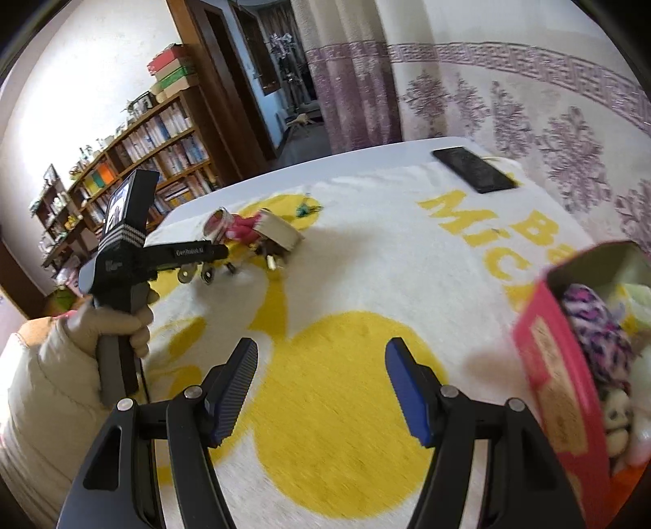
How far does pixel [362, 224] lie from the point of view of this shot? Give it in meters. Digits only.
0.289
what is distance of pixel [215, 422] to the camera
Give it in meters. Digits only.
0.065
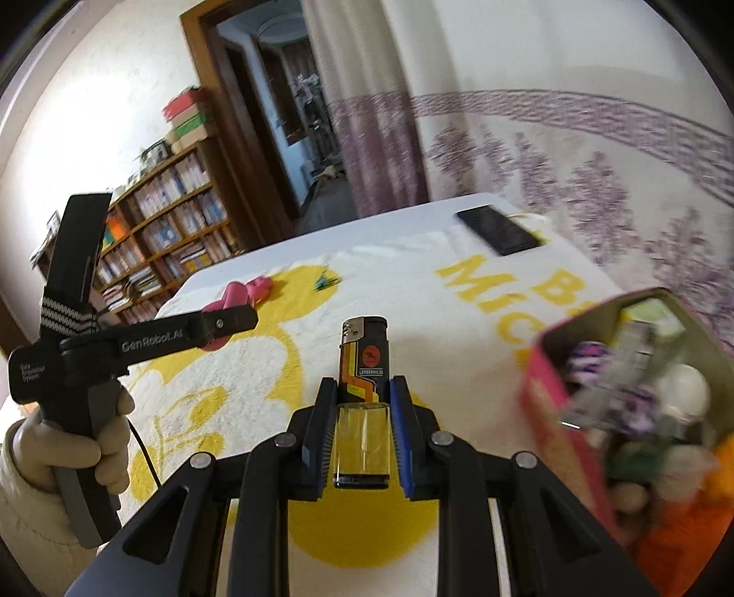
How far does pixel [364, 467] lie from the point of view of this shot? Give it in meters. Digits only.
0.095
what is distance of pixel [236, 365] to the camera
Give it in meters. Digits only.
0.311
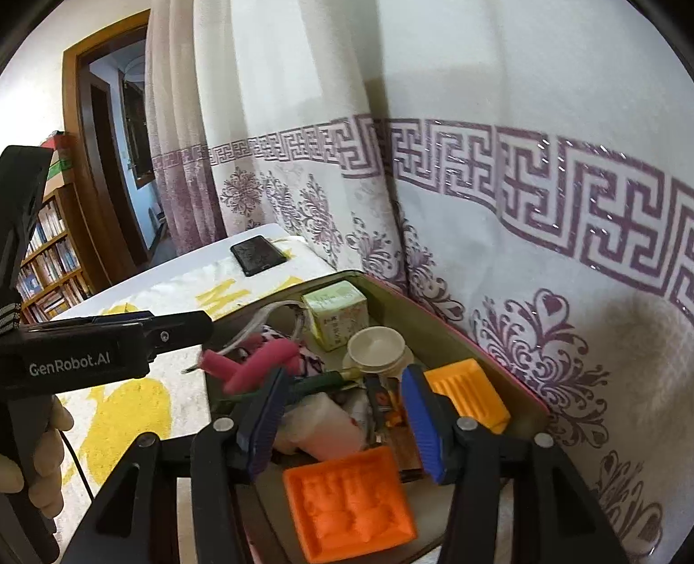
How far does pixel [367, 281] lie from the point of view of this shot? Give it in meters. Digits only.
0.281
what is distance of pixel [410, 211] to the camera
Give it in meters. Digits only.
0.205
